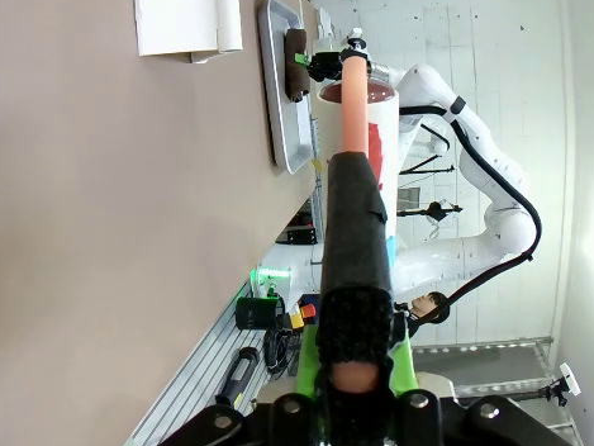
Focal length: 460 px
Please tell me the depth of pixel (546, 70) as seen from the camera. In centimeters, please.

334.6

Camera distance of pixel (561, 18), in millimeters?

3180

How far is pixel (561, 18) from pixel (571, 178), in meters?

1.399

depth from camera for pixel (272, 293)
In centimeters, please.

114.8

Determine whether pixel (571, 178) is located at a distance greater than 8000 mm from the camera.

no

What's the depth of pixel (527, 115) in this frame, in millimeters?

3501

